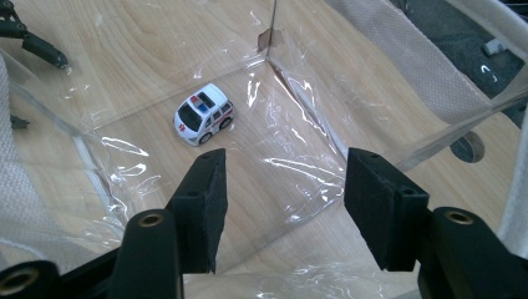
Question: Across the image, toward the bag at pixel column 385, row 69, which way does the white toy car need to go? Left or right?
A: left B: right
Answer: B

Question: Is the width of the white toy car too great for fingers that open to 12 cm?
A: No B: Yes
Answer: A

